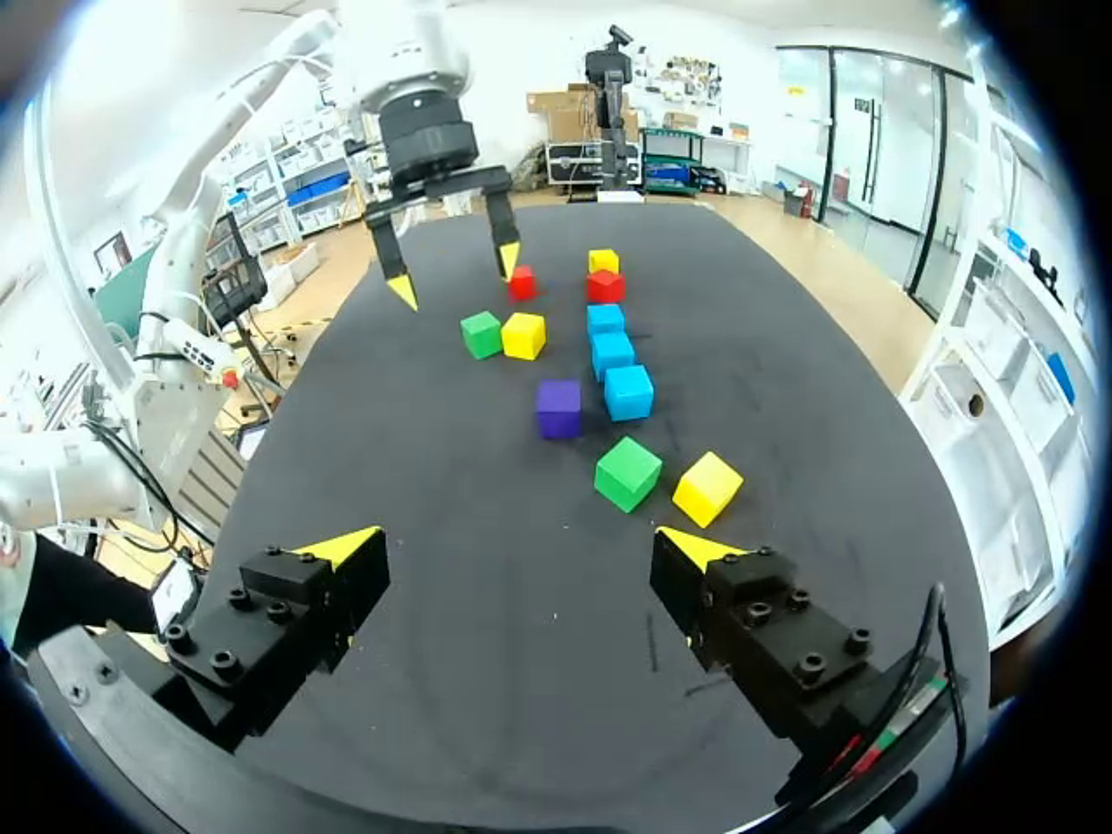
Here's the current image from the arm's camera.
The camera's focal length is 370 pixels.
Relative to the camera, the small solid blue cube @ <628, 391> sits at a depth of 25.9 centimeters.
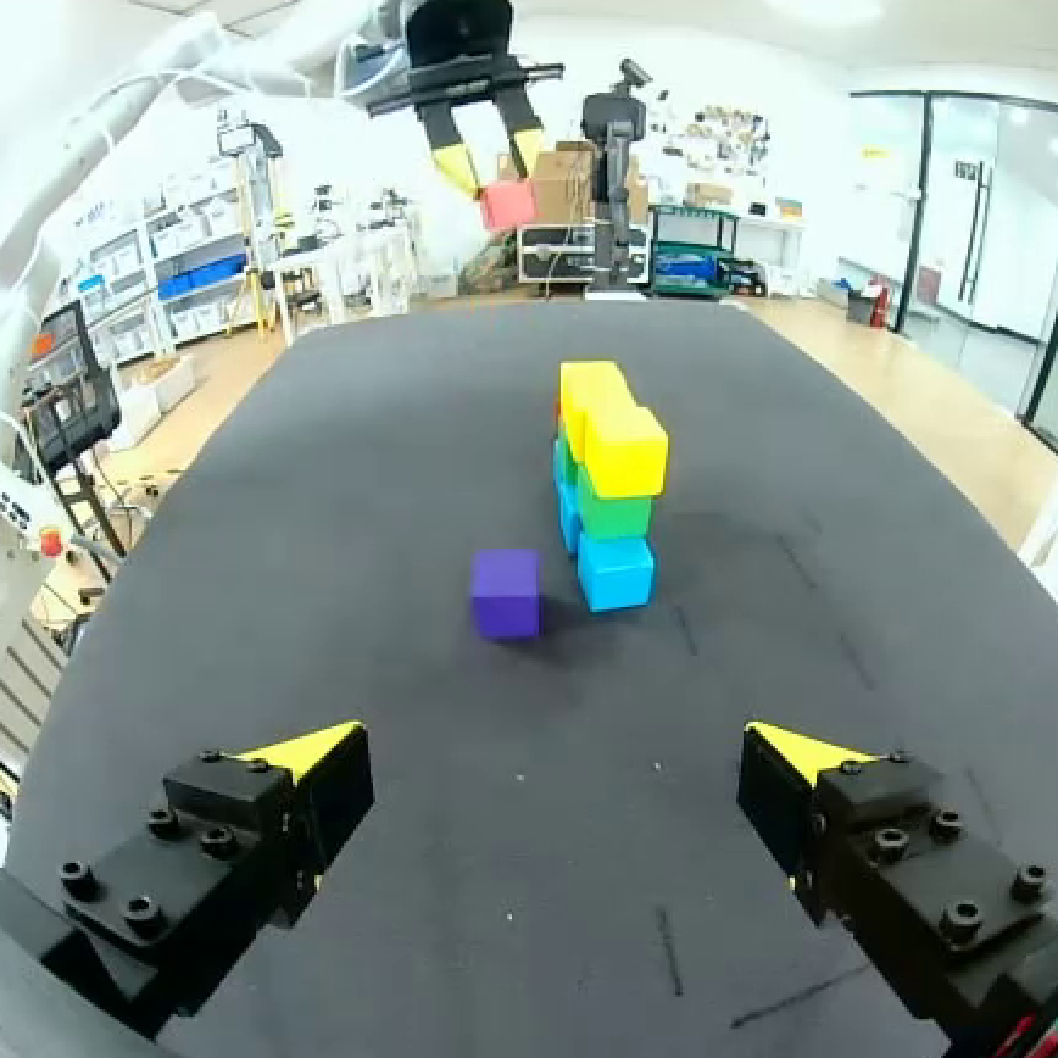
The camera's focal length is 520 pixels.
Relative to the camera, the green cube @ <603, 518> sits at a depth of 24.0 centimeters.
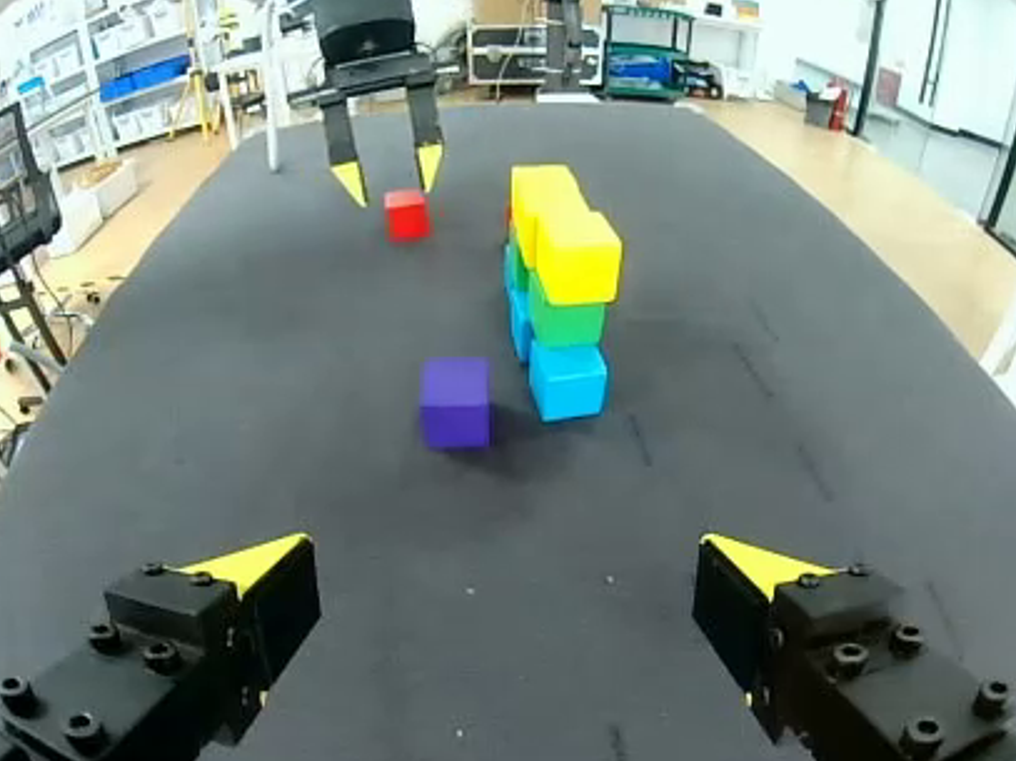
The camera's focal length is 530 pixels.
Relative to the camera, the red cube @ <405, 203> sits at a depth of 37.8 centimeters.
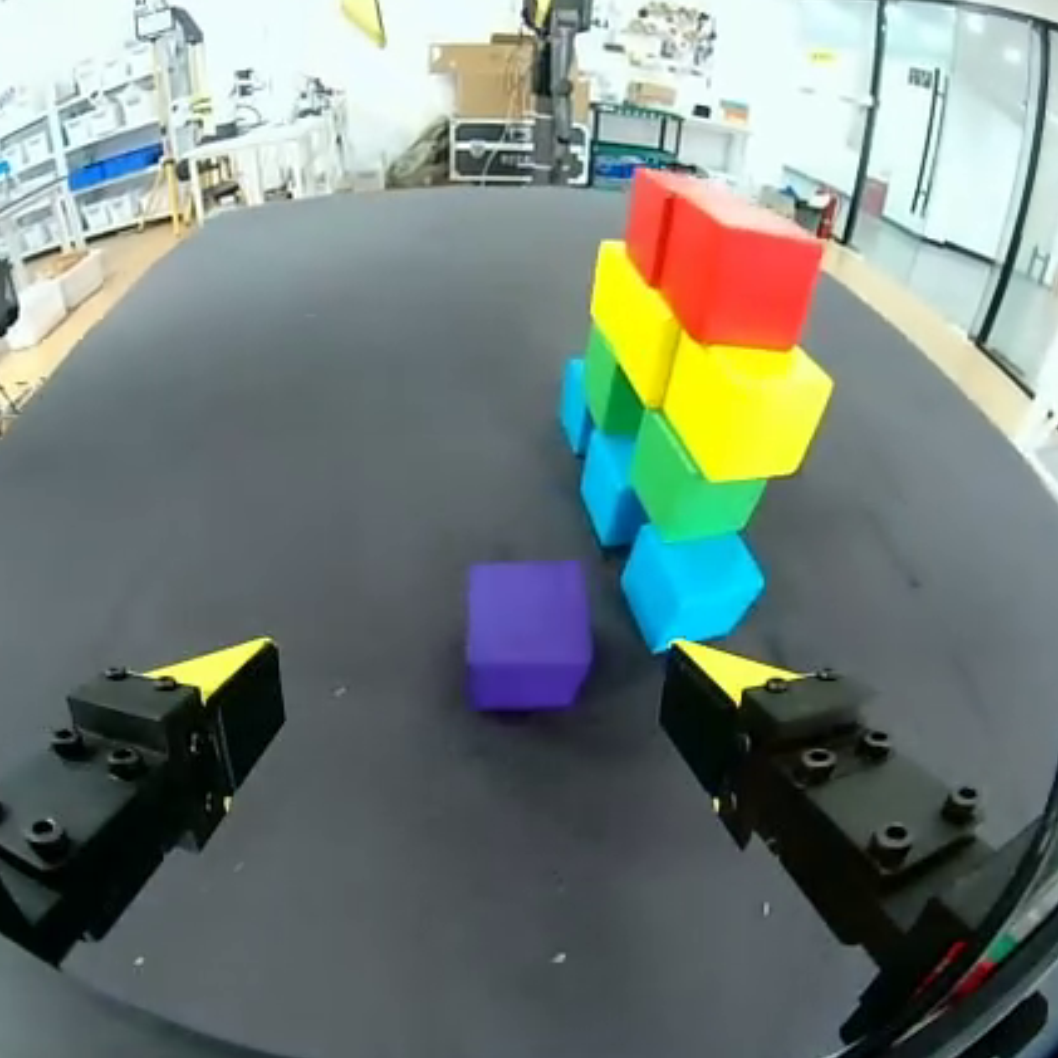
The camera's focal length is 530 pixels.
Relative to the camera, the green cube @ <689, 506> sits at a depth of 13.3 centimeters.
